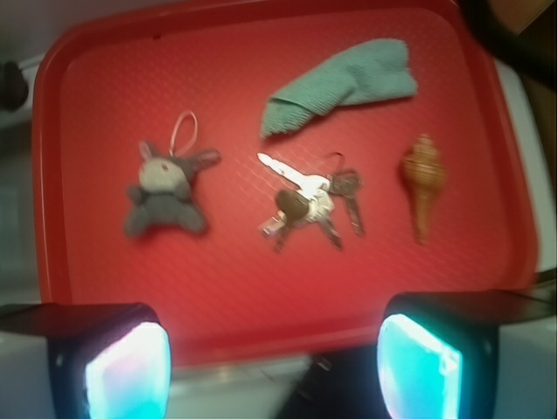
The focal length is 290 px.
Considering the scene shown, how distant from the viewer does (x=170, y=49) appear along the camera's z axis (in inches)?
10.06

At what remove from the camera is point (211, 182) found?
243mm

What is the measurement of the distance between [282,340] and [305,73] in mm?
213

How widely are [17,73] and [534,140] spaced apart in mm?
491

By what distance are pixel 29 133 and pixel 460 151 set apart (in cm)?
39.5

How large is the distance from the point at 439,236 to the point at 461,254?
2.5 centimetres

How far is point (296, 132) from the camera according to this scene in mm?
246

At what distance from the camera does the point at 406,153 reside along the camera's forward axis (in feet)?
0.797

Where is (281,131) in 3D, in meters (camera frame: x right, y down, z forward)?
(0.013, -0.064, 0.225)

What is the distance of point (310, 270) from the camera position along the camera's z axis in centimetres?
23.5

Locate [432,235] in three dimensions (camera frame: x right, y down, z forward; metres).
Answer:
(0.141, 0.018, 0.236)

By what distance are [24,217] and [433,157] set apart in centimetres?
35.6

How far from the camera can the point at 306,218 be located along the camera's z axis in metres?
0.236

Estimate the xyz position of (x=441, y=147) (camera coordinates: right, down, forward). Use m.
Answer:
(0.154, -0.058, 0.243)

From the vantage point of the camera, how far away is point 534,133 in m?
0.245

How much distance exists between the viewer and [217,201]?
0.241 metres

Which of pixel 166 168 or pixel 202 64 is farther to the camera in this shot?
pixel 202 64

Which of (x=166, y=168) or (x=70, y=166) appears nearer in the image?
(x=166, y=168)

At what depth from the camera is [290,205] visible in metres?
0.232

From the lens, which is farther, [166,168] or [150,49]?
[150,49]

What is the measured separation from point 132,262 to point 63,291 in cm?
6.3
